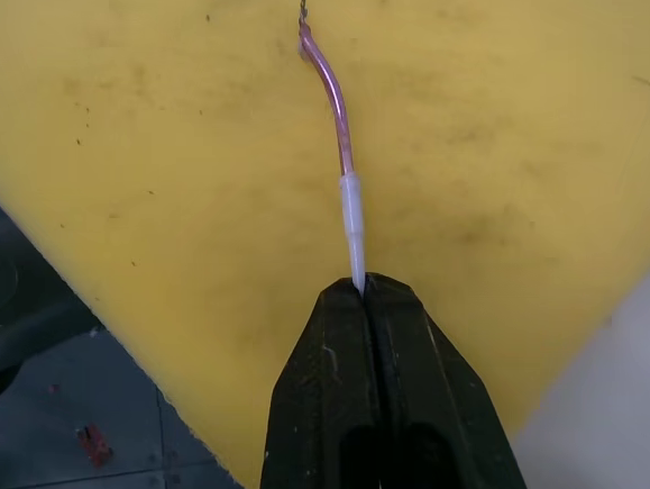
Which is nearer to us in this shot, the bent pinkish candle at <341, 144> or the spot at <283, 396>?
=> The spot at <283, 396>.
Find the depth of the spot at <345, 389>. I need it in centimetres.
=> 6.3 cm.
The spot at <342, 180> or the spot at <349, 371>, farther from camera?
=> The spot at <342, 180>.
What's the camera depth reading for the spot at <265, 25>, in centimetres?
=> 11.1 cm.
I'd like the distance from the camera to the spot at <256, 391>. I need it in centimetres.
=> 9.6 cm.
